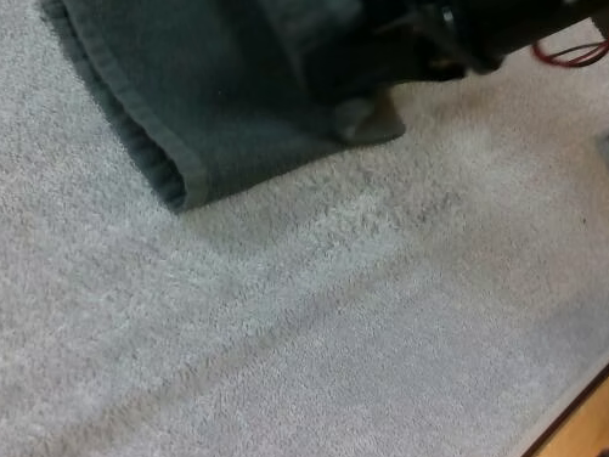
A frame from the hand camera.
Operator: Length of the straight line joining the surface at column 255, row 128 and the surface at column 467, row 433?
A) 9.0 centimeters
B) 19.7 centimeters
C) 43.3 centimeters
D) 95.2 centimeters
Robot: B)
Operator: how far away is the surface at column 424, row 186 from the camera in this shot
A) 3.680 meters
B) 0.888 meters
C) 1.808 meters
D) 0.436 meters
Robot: D)
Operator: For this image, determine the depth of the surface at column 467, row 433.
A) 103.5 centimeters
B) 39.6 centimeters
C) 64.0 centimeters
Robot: B)
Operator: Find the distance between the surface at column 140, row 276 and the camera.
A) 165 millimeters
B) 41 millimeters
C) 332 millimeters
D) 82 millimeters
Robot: C)
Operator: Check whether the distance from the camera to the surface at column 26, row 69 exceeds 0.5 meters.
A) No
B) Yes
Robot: A)
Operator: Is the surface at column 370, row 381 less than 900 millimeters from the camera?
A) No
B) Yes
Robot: B)
